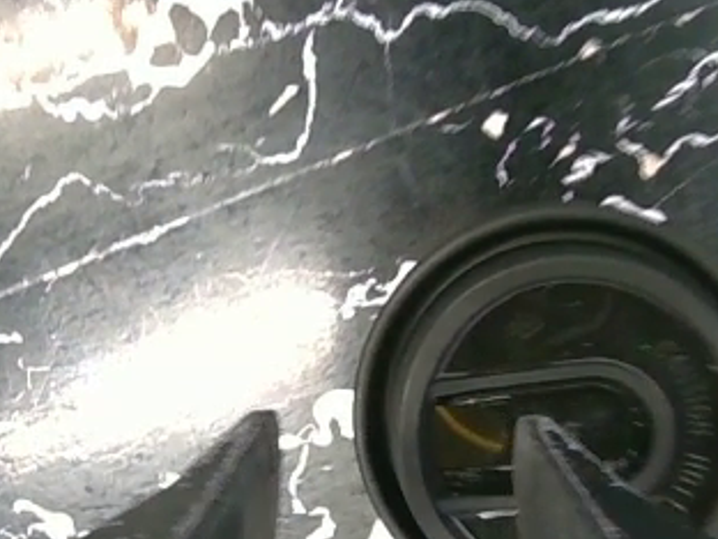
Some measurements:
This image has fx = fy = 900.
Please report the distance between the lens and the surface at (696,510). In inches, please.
About 6.8 in
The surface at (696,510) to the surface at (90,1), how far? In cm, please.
About 22.4 cm
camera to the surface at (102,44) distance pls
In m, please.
About 0.282 m
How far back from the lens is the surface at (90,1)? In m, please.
About 0.281 m
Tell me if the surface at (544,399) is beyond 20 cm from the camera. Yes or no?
No
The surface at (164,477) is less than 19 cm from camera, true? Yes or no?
No
